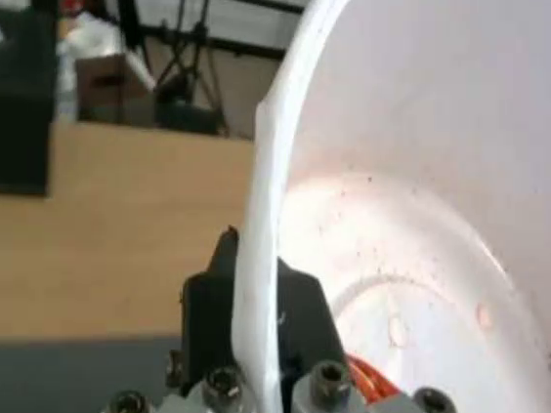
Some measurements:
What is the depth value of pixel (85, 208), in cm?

45.6

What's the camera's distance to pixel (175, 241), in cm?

47.1

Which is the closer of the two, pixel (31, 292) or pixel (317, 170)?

pixel (317, 170)

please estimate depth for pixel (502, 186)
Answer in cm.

24.7

